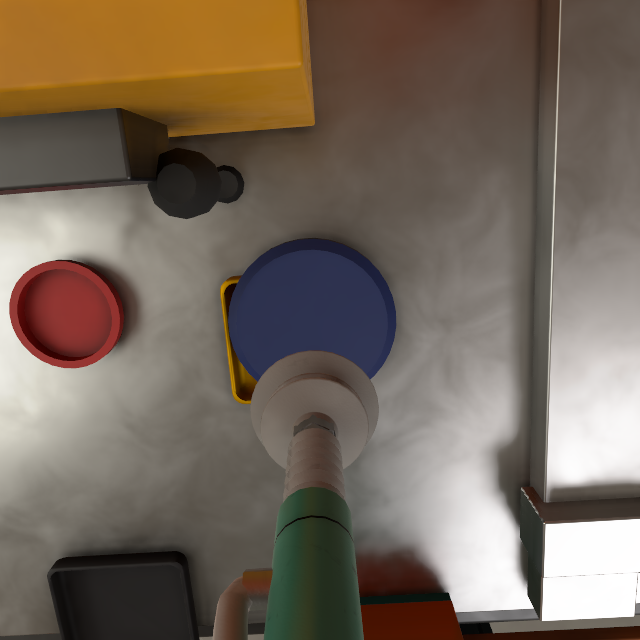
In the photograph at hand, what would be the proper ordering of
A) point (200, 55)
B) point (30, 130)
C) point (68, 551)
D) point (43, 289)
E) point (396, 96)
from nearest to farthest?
1. point (200, 55)
2. point (30, 130)
3. point (396, 96)
4. point (43, 289)
5. point (68, 551)

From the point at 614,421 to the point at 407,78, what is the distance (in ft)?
0.979

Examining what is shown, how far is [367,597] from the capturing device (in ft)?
1.585

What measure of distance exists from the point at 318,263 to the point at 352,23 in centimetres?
16.7

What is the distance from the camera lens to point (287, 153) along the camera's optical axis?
1.290ft

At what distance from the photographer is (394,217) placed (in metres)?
0.403

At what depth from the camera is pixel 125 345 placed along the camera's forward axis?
1.412 feet

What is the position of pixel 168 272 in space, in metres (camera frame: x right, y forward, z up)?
(-0.117, 0.416, 0.037)

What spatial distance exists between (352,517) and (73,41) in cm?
40.7

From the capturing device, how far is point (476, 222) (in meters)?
0.404

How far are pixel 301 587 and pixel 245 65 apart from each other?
0.155 meters

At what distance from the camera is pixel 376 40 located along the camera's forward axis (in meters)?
0.374

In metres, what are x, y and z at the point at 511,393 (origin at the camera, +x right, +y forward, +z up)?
(0.156, 0.436, -0.060)

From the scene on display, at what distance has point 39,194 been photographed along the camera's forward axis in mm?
402

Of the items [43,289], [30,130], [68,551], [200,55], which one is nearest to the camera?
[200,55]

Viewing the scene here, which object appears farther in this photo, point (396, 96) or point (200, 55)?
point (396, 96)

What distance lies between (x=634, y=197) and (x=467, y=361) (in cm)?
16.5

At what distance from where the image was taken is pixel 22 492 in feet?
1.523

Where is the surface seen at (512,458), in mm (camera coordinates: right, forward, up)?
(162, 451, -116)

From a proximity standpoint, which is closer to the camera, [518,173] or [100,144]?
[100,144]

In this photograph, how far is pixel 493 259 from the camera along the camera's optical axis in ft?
1.346

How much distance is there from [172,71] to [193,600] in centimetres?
45.8

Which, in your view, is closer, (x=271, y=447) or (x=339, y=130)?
(x=271, y=447)
